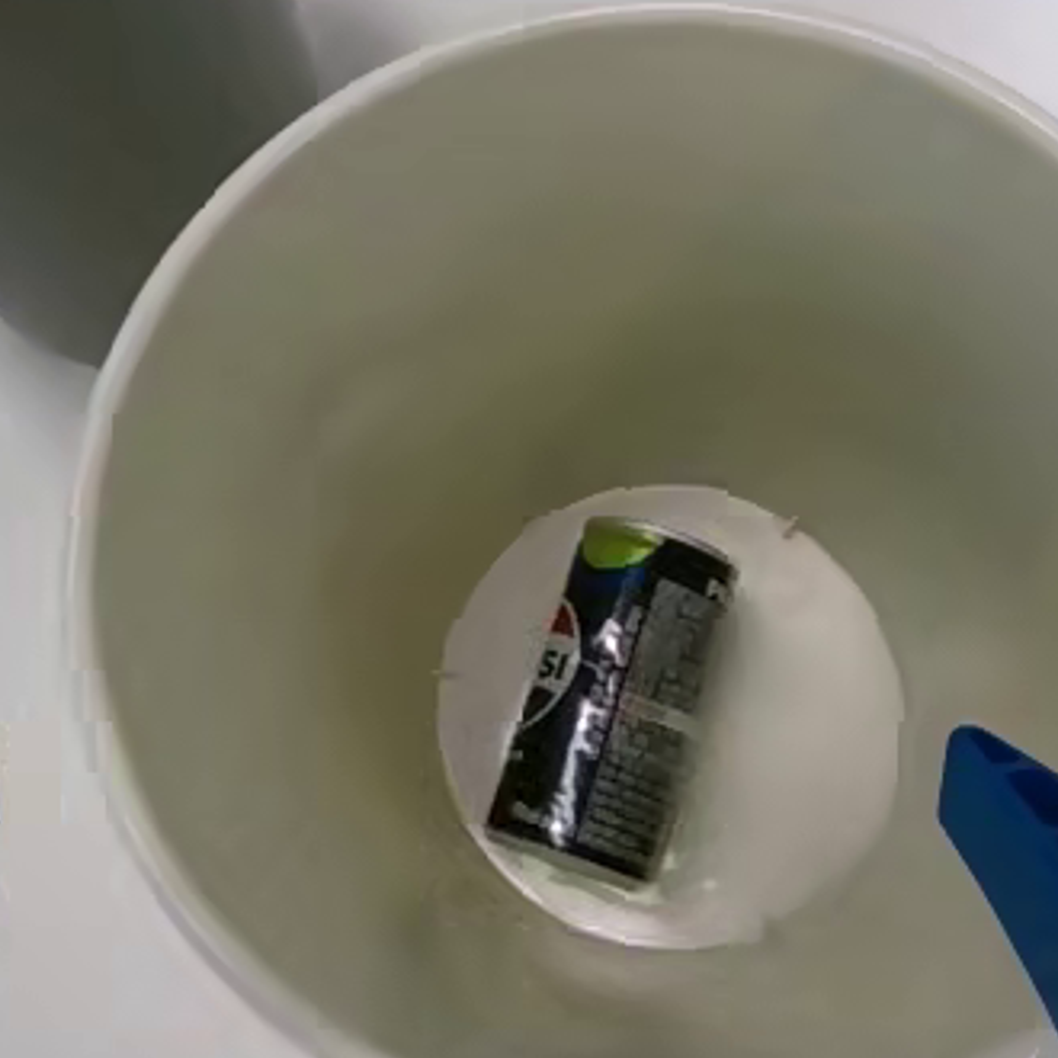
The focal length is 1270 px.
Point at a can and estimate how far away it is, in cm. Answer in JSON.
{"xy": [610, 690], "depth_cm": 37.3}
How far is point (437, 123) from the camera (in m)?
0.273
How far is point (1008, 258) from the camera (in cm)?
25.5
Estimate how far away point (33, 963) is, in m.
0.422
